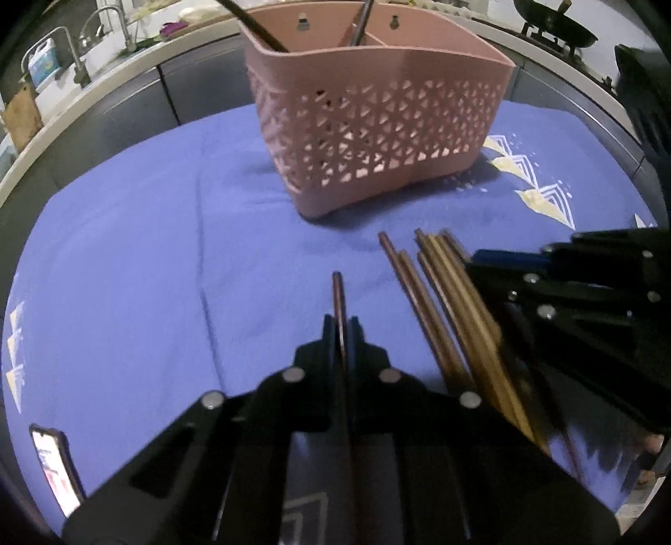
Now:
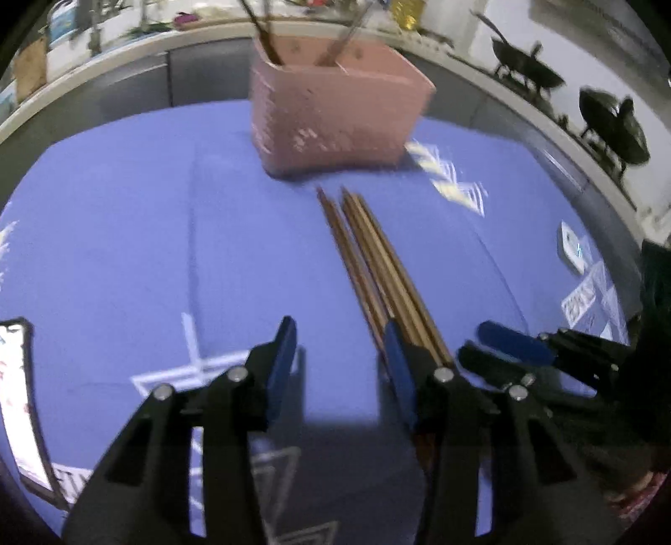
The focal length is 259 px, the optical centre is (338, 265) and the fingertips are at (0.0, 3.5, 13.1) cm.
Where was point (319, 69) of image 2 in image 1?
[344, 48]
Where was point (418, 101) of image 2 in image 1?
[494, 79]
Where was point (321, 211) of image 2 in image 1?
[387, 265]
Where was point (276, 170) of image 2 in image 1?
[311, 210]
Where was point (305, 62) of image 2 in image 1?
[320, 42]
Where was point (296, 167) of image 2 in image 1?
[337, 200]
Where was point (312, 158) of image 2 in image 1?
[357, 185]
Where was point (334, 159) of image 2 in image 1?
[390, 181]
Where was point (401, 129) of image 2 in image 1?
[476, 122]
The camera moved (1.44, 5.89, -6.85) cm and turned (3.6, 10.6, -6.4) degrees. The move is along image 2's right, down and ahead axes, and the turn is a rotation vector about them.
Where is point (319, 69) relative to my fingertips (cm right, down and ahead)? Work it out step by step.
Match in image 1: (344, 48)
Lens distortion: too large to triangulate
Depth ≈ 14.8 cm
Right of the camera ≈ -1.4 cm
Down from the camera ≈ -14.2 cm
From the fingertips = (right, down, depth) − fingertips = (-1.4, -14.2, 14.8) − (0.0, 3.5, 13.1) = (-1.4, -17.7, 1.7) cm
Would closing now pinch that exact spot? no
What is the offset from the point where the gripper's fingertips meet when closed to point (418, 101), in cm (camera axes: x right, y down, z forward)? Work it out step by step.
Match in image 1: (494, 79)
Lens distortion: large, but it has little effect on this depth
Without the rotation = (494, 79) rotated by (-3.6, -10.6, 6.4) degrees = (446, 131)
Parallax in y = 131 − 101 = 30 px
Pixels from centre = 131 − 265 = -134 px
Depth = (focal length × move down − pixels from centre × move ahead) / parallax = (259 × 5.89 − (-134) × (-6.85)) / 30 = (1525.51 − 917.9) / 30 = 607.61 / 30 = 20.3 cm
Right of the camera ≈ 7.7 cm
Down from the camera ≈ -15.7 cm
From the fingertips = (right, down, depth) − fingertips = (7.7, -15.7, 20.3) − (0.0, 3.5, 13.1) = (7.7, -19.2, 7.2) cm
Would closing now pinch that exact spot? no
